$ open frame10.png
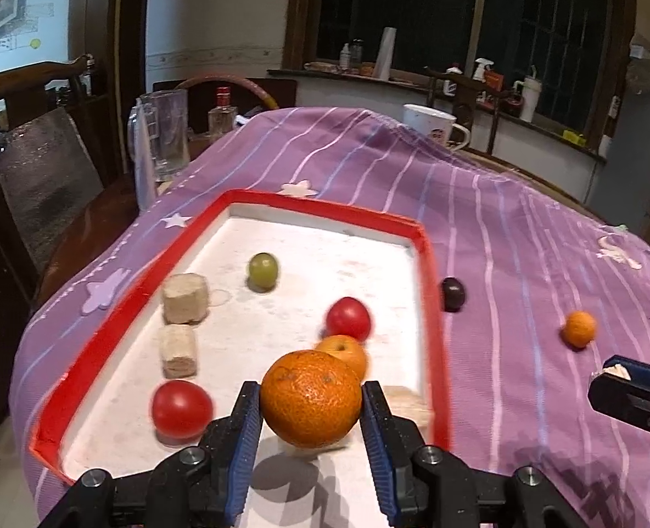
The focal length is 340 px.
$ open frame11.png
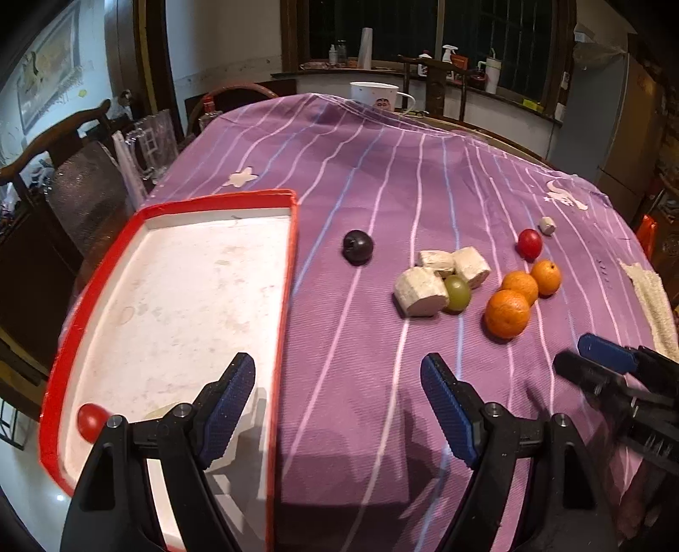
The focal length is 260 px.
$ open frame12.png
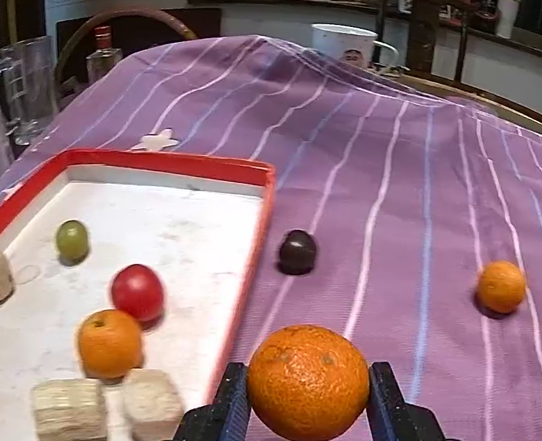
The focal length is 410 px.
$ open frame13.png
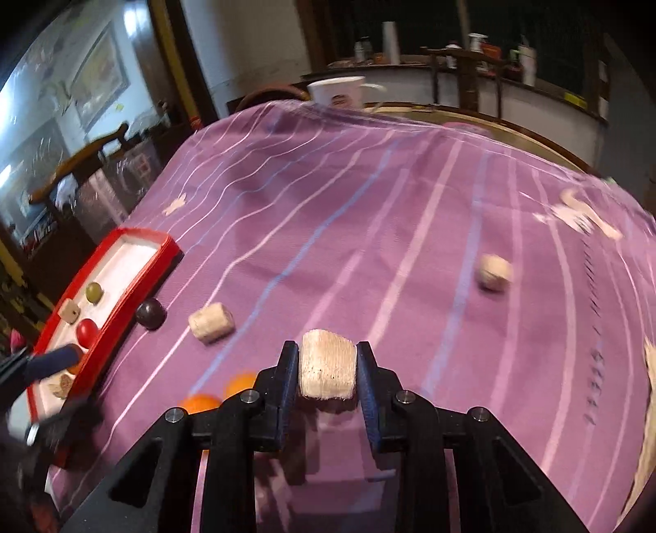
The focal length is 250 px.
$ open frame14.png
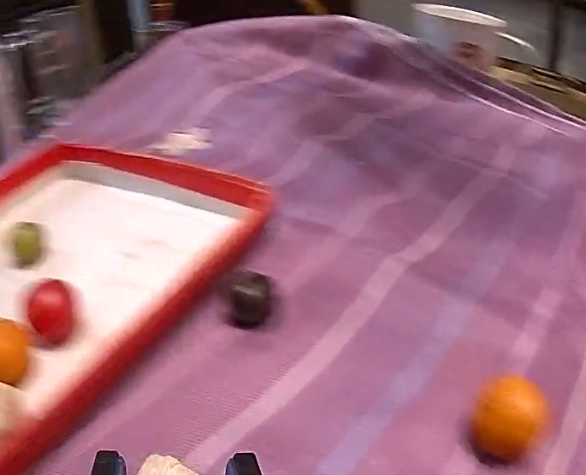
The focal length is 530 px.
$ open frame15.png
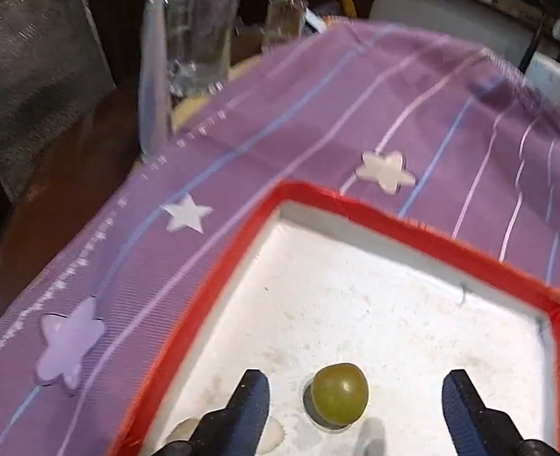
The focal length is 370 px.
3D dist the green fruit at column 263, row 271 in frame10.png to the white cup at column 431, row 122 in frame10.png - 483 mm
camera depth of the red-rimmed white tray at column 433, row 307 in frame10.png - 230 mm
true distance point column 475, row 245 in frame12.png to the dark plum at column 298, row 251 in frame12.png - 152 mm
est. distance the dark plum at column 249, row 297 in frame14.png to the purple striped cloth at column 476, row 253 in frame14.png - 156 mm
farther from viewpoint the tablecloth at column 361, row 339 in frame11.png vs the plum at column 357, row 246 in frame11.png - the plum
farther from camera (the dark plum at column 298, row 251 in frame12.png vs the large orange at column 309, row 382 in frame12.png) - the dark plum
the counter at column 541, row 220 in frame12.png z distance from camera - 335 mm
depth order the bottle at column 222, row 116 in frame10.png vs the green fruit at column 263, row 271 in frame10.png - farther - the bottle
